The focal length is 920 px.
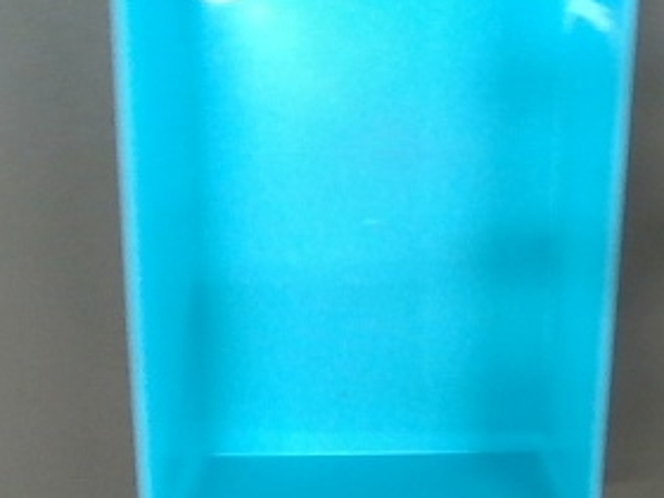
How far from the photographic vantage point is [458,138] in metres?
0.544

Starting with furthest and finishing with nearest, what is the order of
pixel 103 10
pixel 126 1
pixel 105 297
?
pixel 105 297 > pixel 103 10 > pixel 126 1

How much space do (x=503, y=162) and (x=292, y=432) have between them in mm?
216

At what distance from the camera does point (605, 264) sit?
46.0 cm

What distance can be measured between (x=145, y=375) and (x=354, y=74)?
0.671ft

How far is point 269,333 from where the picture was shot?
57.6cm

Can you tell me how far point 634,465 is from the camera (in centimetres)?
59.1

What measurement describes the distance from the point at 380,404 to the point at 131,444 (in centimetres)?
15.8

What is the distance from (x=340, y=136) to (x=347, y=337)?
4.92 inches

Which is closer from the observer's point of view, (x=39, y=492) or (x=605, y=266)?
(x=605, y=266)

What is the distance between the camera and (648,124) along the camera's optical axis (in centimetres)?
53.8

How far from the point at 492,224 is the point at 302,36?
0.158m

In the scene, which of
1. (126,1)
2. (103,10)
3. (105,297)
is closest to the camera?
(126,1)

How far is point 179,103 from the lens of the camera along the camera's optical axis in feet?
1.751

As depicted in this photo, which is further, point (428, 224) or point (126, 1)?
point (428, 224)

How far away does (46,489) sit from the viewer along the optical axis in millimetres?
605

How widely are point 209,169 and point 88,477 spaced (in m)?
0.213

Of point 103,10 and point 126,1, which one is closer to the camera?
point 126,1

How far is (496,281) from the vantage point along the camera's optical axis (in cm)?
56.4

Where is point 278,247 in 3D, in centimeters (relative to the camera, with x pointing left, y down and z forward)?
(3.1, -0.1, 56.3)

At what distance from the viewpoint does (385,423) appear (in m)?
0.588

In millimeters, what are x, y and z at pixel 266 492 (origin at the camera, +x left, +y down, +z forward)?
(37, 144, 554)

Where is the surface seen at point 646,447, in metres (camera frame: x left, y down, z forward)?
(-0.208, 0.132, 0.587)
